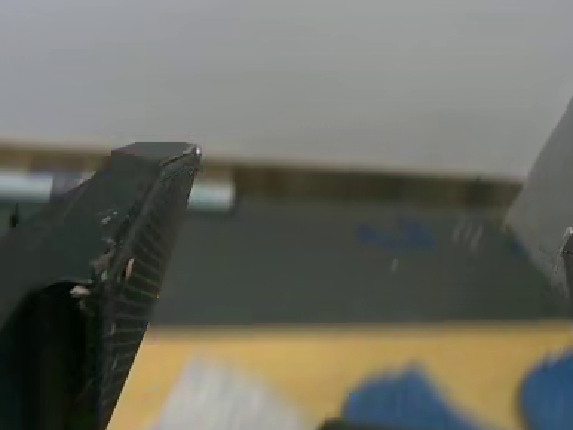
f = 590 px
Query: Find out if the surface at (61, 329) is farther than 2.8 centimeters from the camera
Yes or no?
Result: Yes
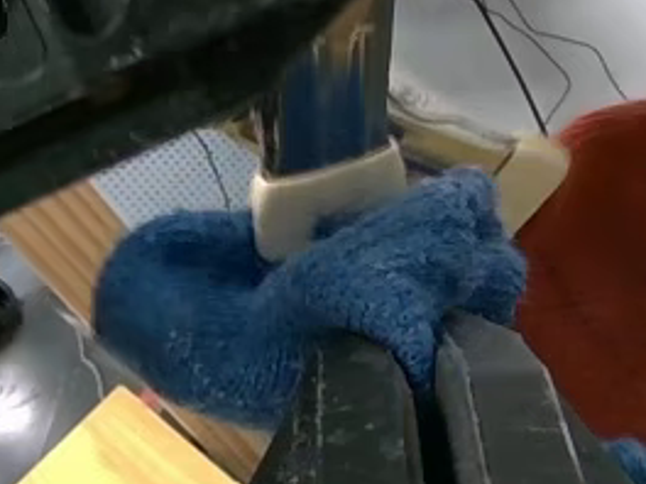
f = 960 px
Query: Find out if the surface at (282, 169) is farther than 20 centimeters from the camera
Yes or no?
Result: No
